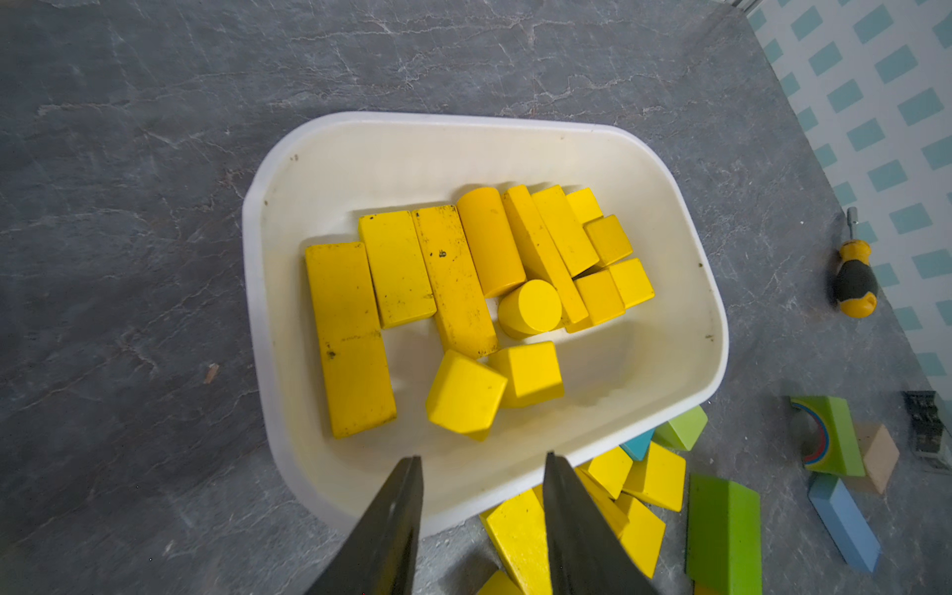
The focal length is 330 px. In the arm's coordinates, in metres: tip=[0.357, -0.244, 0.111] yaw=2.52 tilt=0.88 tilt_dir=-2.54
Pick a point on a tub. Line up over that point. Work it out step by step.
Tub: at (463, 134)
Going straight down, the gripper lands at: (412, 448)
Gap right in the picture ≈ 0.005 m
Gap up in the picture ≈ 0.144 m
Picture right, in the arm's axes = (cos(yaw), sin(yaw)) = (cos(2.52), sin(2.52)) = (-0.813, 0.582)
Picture up, in the arm's axes = (-sin(yaw), cos(yaw)) = (-0.582, -0.813)
Move = gap right * picture right + gap up * picture up = 0.005 * (-0.813, 0.582) + 0.144 * (-0.582, -0.813) = (-0.088, -0.114) m
Goal = tip + move = (0.357, -0.244) + (-0.088, -0.114) = (0.269, -0.358) m
Distance to move = sqrt((-0.088)^2 + (-0.114)^2) = 0.144 m
Already lined up (within 0.02 m)? 0.144 >= 0.02, so no
